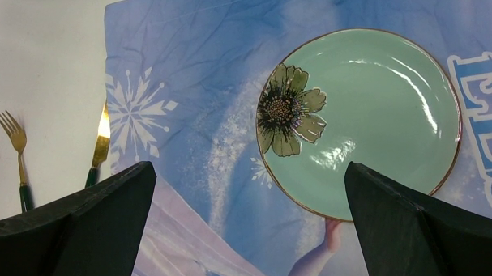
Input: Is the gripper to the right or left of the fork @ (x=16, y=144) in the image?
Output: Right.
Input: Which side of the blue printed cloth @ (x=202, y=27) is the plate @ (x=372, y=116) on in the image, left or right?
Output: Right.
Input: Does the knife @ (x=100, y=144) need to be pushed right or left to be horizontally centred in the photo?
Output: Right.
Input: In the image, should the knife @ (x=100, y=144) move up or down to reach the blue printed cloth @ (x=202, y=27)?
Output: Up.
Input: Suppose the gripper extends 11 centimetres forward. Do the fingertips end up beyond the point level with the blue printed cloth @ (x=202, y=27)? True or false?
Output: False.
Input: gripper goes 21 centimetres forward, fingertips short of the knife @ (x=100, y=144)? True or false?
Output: False.
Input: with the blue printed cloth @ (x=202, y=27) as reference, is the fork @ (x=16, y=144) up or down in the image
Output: Down.
